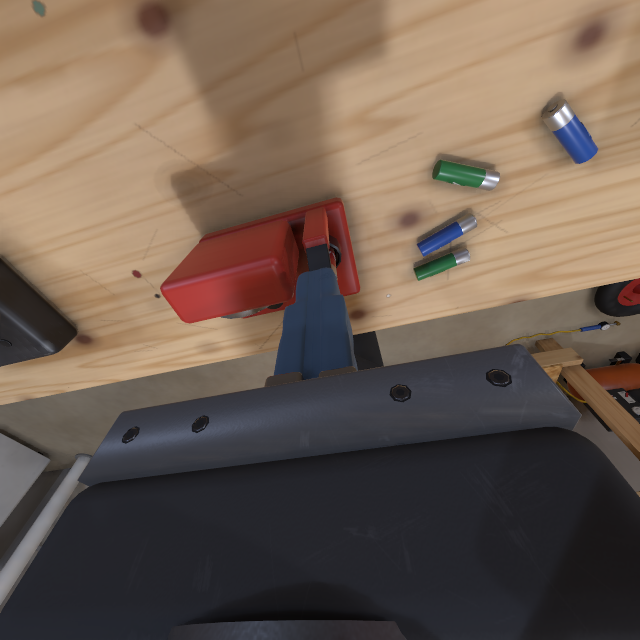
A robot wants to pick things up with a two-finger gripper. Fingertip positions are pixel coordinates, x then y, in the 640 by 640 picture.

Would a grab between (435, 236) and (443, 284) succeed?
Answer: No

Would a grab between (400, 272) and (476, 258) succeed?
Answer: Yes

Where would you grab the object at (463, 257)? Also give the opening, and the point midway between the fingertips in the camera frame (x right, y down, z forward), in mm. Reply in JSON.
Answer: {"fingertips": [[406, 288], [478, 232]], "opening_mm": 79, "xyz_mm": [116, -56, 263]}

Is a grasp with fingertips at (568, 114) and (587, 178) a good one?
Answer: No

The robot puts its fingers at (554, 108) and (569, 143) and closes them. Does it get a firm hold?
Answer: No

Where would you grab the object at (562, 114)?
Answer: [[541, 156], [593, 105]]

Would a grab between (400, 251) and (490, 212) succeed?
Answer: Yes

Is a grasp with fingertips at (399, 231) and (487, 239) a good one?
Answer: No

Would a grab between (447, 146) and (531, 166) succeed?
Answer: No

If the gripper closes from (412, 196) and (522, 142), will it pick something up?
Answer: No

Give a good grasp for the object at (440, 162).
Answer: [[453, 198], [475, 147]]

